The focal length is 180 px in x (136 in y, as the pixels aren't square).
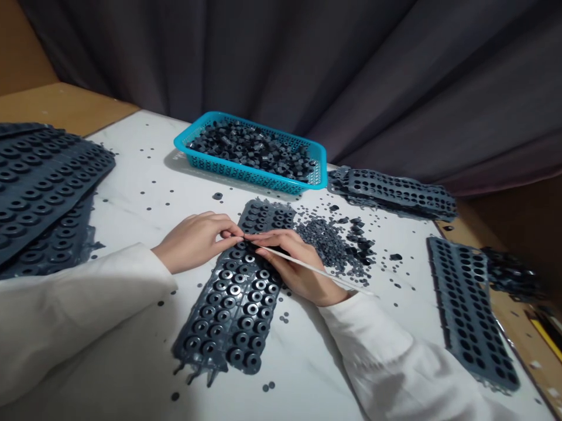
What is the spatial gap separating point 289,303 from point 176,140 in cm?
36.2

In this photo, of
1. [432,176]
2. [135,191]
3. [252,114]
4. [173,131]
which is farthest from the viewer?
[432,176]

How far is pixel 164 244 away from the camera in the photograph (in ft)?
0.611

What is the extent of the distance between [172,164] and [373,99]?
402 millimetres

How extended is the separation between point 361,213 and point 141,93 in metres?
0.600

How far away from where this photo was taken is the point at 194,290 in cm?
20.8

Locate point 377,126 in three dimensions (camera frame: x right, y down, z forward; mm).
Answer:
(200, -237, 422)

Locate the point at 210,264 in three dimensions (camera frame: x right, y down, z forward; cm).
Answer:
(-9.4, 9.7, 23.4)

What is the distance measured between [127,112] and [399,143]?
61.4 centimetres

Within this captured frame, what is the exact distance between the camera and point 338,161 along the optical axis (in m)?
0.518

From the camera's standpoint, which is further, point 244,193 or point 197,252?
point 244,193

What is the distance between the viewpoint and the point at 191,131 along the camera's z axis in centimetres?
30.7

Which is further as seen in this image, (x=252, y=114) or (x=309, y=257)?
(x=252, y=114)

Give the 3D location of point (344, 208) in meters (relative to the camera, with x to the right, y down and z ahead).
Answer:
(0.131, -0.007, 0.419)

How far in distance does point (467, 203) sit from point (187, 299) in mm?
801

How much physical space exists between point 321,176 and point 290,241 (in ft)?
0.659

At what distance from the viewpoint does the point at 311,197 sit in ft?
1.323

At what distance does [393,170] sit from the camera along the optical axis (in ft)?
1.763

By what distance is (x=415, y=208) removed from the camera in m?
0.485

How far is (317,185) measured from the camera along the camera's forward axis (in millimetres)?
349

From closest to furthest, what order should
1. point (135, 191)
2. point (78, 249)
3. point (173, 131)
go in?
1. point (78, 249)
2. point (135, 191)
3. point (173, 131)

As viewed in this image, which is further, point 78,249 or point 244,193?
point 244,193

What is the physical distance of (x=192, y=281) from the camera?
0.214 metres
